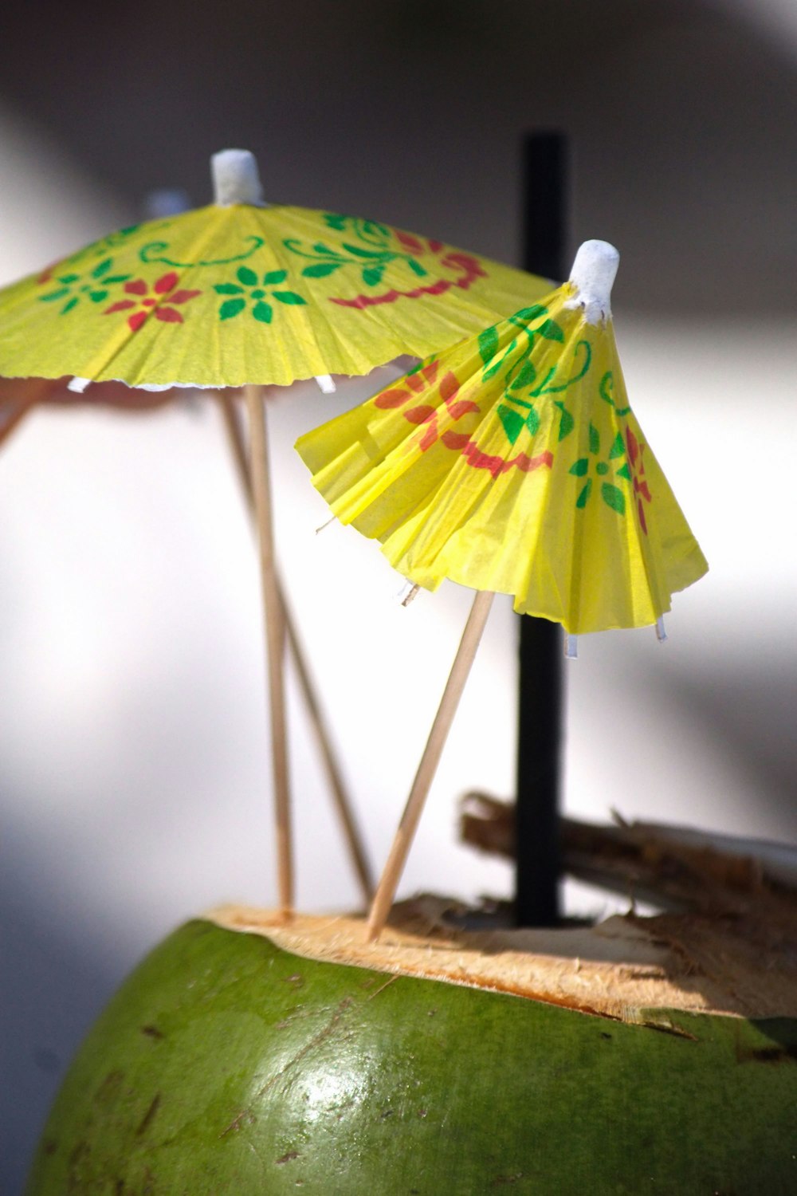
**Question:** Which has the larger distance to the camera, the black straw @ x=539, y=629 or the open paper umbrella @ x=512, y=485?
1. the black straw
2. the open paper umbrella
**Answer:** 1.

**Question:** I'm curious how wide the umbrella stick @ x=274, y=645 is. Give it in mm.
**Answer:** 2 millimetres.

**Question:** Can u tell how long the open paper umbrella @ x=512, y=485 is
1. 79 millimetres
2. 113 millimetres
**Answer:** 1.

**Question:** What's the range from the camera to the umbrella stick @ x=274, y=645?
1. 241 millimetres
2. 169 millimetres
3. 486 millimetres
4. 342 millimetres
**Answer:** 1.

